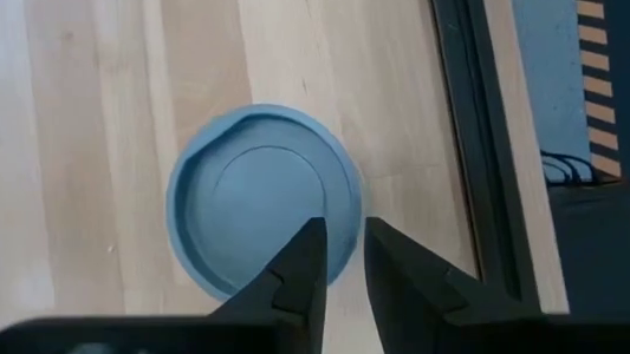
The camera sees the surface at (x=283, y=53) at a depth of 206 mm.
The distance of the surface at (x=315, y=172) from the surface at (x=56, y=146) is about 196 mm.
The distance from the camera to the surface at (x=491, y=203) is 171 mm.
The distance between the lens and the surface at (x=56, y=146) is 234 mm.
